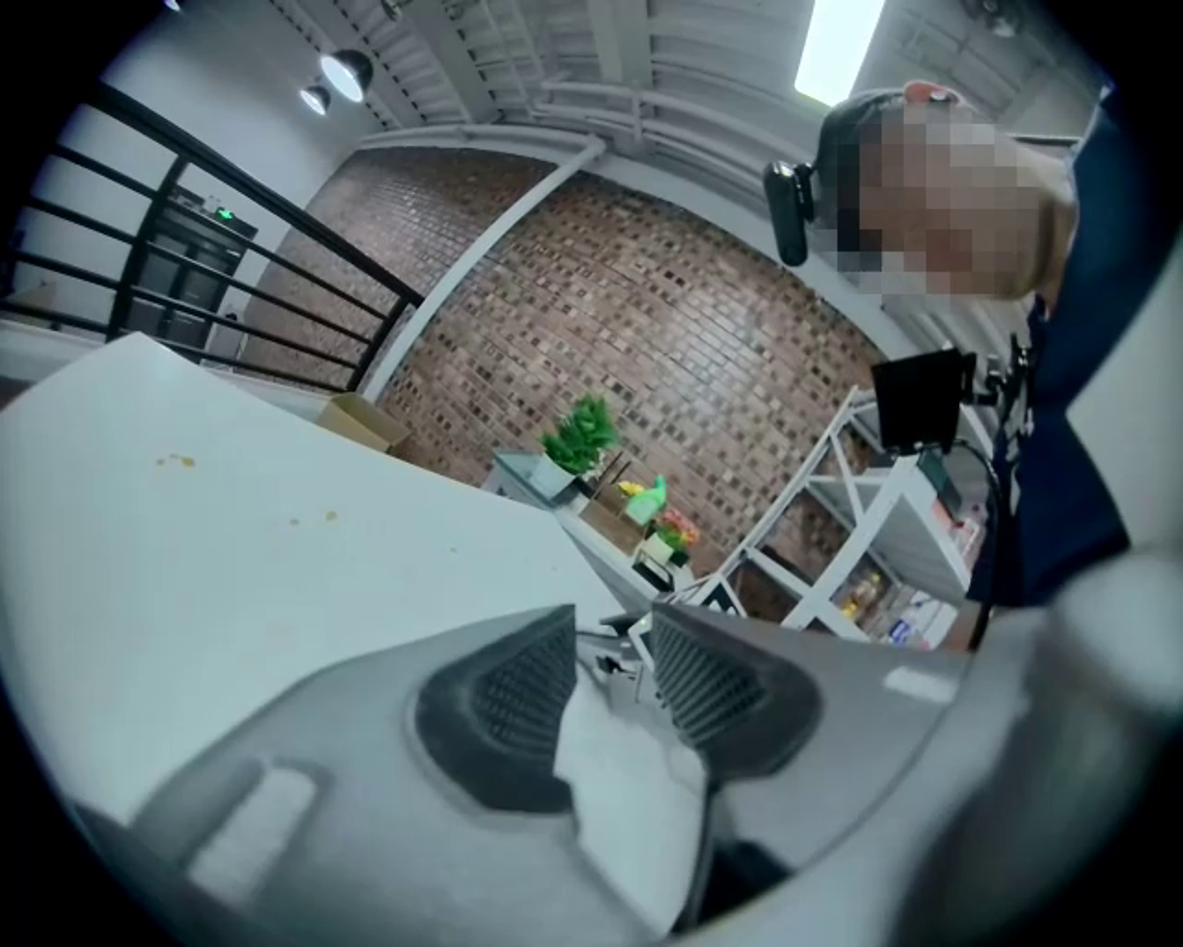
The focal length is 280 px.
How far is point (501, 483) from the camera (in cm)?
75.1
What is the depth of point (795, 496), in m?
1.134
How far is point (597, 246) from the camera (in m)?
1.297
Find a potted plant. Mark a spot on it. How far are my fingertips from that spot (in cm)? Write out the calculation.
Where the fingertips would meet: at (621, 594), depth ≈ 11.0 cm
Potted plant: at (577, 442), depth ≈ 65.1 cm
Ahead = object depth - fingertip depth = 65.1 - 11.0 = 54.1 cm
Right of the fingertips ≈ -6.6 cm
Down from the fingertips ≈ -11.0 cm
Total distance = √(ahead² + right² + down²) = √(54.1² + (-6.6)² + (-11.0)²) = 55.6 cm
